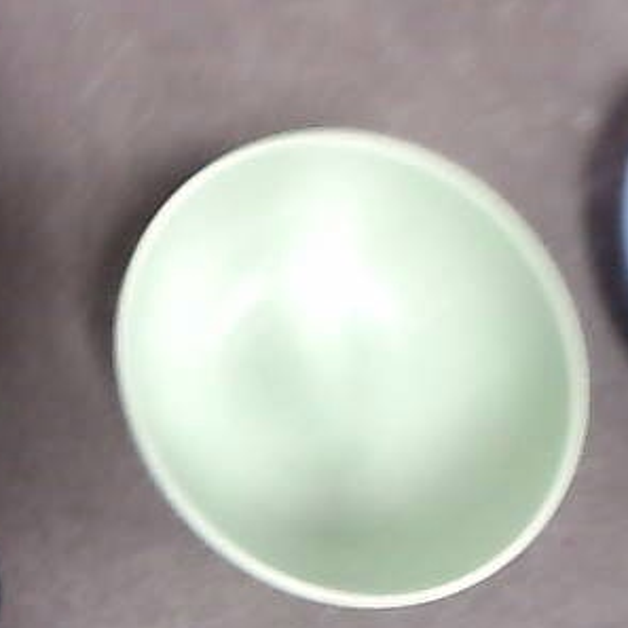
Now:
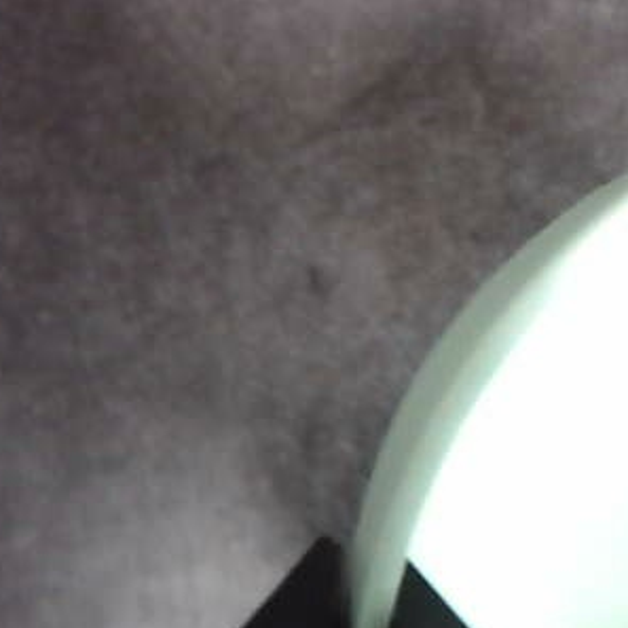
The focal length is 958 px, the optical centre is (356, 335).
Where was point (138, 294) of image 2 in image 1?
[51, 352]
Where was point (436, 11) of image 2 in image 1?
hidden
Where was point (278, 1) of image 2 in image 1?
[107, 217]
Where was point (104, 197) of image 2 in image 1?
[30, 309]
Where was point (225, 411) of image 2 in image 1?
[101, 406]
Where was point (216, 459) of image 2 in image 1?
[99, 431]
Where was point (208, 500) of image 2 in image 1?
[96, 452]
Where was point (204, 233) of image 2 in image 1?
[81, 322]
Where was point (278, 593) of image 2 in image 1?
on the gripper
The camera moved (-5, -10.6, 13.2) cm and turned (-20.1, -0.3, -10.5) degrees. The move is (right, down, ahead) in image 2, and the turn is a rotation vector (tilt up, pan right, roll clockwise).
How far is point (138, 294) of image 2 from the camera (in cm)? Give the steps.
Same point in image 1: (51, 352)
Lens distortion: small
With the camera's turn undone = (51, 352) rotated by (20.1, 0.3, 10.5) degrees = (70, -56)
Parallax in y = -56 − 294 = -350 px
Pixels from centre = -56 − 335 = -391 px
Depth = (focal length × move down − pixels from centre × move ahead) / parallax = (958 × (-10.6) − (-391) × 13.2) / (-350) = (-10154.8 − (-5161.2)) / (-350) = -4993.6 / (-350) = 14.3 cm
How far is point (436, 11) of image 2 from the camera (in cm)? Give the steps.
Same point in image 1: hidden, so can't triangulate
Depth by eye ≈ 15.4 cm
